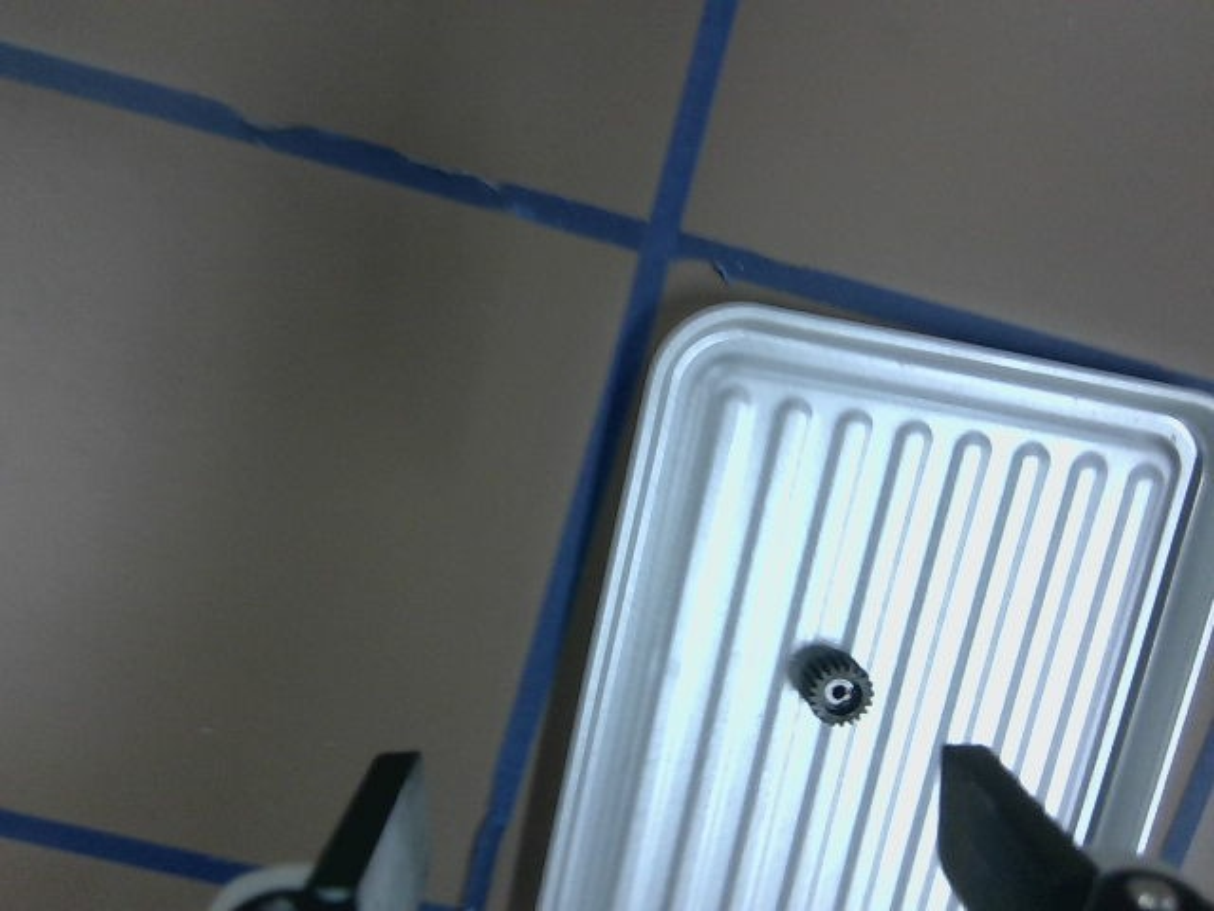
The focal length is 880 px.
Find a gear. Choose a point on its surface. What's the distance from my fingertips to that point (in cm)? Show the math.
Where the fingertips would meet: at (675, 773), depth ≈ 16.0 cm
Gear: at (837, 687), depth ≈ 29.0 cm
Ahead = object depth − fingertip depth = 29.0 − 16.0 = 13.0 cm
Right of the fingertips ≈ 6.3 cm
Down from the fingertips ≈ 1.9 cm
Total distance = √(ahead² + right² + down²) = √(13.0² + 6.3² + 1.9²) = 14.6 cm
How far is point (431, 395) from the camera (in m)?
0.28
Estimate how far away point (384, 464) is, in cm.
28.0
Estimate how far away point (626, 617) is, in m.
0.29
